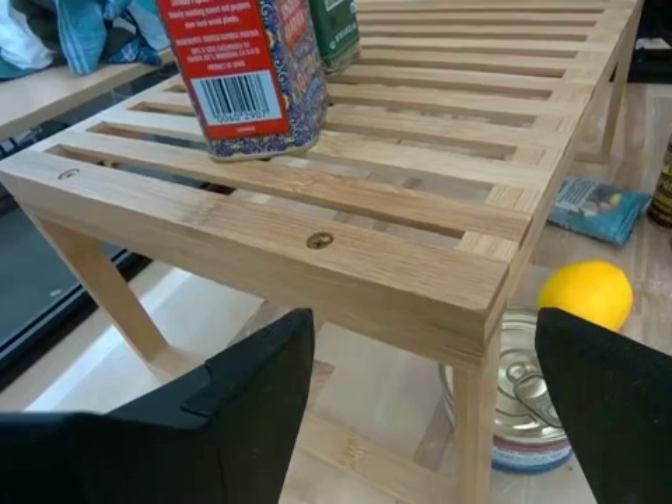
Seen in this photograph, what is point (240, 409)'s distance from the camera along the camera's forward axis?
0.07 m

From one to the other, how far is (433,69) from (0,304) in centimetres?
224.0

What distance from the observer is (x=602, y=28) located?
0.851ft

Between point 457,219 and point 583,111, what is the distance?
0.09m

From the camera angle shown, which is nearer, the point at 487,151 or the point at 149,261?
the point at 487,151

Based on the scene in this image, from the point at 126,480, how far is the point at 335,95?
0.22 metres

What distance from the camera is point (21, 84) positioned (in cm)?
114.8

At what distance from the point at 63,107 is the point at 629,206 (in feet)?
3.54

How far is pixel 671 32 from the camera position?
583 millimetres

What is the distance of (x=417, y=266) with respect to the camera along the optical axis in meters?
0.12

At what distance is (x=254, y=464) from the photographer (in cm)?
7.5

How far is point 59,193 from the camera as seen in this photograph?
216mm

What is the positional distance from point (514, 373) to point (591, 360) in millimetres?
179

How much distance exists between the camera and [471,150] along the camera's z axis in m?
0.18

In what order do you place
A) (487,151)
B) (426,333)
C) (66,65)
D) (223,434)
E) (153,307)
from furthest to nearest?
(66,65) > (153,307) > (487,151) > (426,333) > (223,434)

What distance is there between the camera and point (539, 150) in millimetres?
162

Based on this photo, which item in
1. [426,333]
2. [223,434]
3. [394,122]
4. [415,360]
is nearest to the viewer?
[223,434]

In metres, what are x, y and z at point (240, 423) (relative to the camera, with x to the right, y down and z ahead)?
(-0.014, 0.026, 0.070)

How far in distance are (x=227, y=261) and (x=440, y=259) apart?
0.08 m

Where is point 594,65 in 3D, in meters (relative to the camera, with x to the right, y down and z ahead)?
(0.129, -0.094, 0.216)

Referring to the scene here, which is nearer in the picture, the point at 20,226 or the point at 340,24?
the point at 340,24

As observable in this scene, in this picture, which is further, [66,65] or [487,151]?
[66,65]

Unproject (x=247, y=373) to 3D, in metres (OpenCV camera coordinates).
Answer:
(-0.014, 0.020, 0.075)
